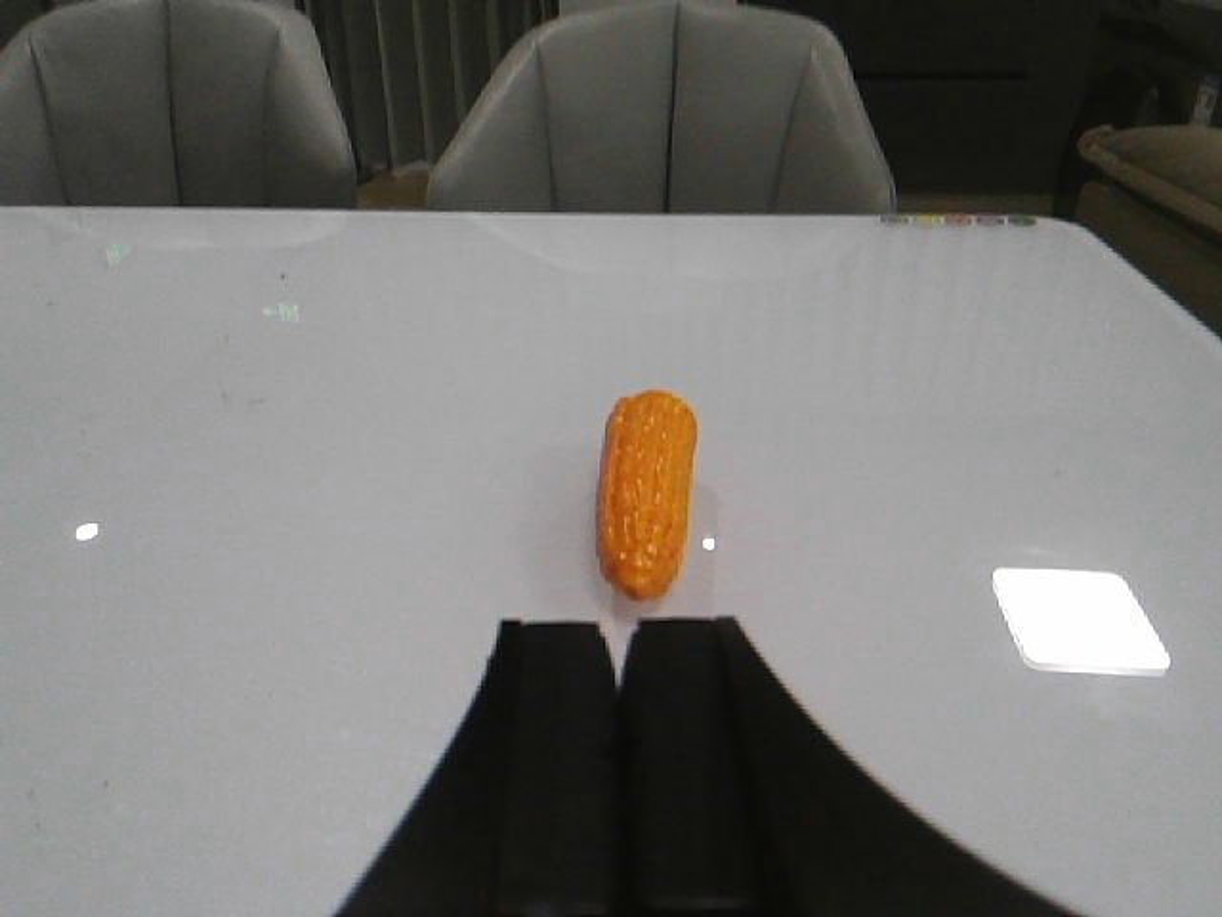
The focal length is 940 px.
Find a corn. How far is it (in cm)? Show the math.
Location: (652, 425)
Edge pixels: (601, 490), (688, 499)
Apparent size = √((688 - 601)² + (499 - 490)²) = 87 px
Real size ≈ 3.8 cm
Depth = focal length × real size / apparent size = 940 × 3.8 / 87 = 41.1 cm
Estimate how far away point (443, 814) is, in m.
0.079
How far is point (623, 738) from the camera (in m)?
0.095
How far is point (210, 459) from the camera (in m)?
0.501
